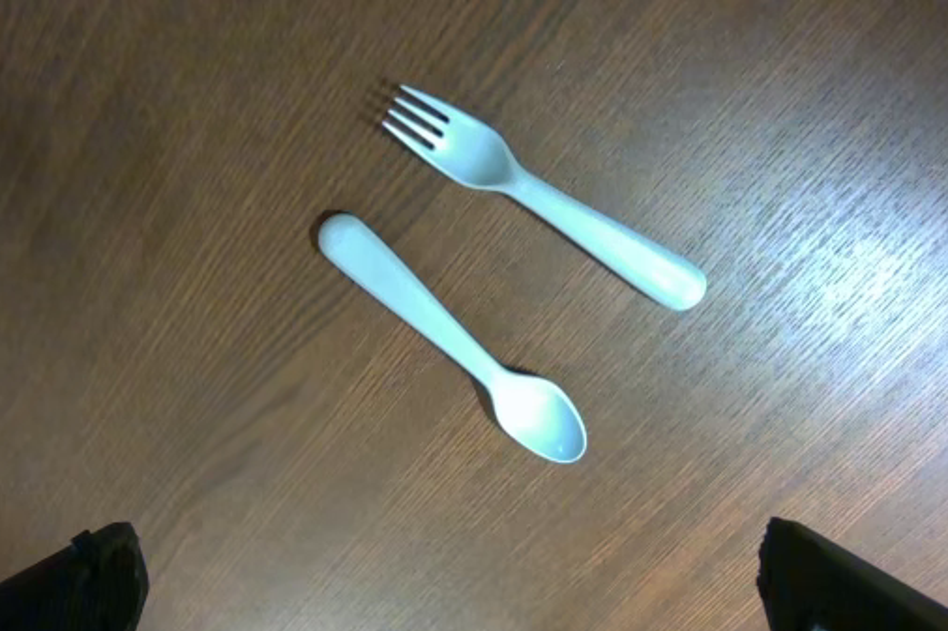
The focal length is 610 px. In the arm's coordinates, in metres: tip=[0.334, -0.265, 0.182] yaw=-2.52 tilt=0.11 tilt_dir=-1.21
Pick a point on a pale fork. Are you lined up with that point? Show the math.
Pale fork: at (461, 146)
Where the gripper would land: (427, 277)
Error right in the picture ≈ 0.014 m
Error up in the picture ≈ 0.056 m
Picture right, in the arm's axes = (cos(yaw), sin(yaw)) = (cos(-2.52), sin(-2.52)) = (-0.813, -0.582)
Picture up, in the arm's axes = (-sin(yaw), cos(yaw)) = (0.582, -0.813)
Move = error right × picture right + error up × picture up = 0.014 × (-0.813, -0.582) + 0.056 × (0.582, -0.813) = (0.021, -0.054) m
Goal = tip + move = (0.334, -0.265) + (0.021, -0.054) = (0.355, -0.319) m
Distance to move = √(0.021² + (-0.054)²) = 0.058 m
Lined up (within 0.02 m)? 0.058 ≥ 0.02, so no
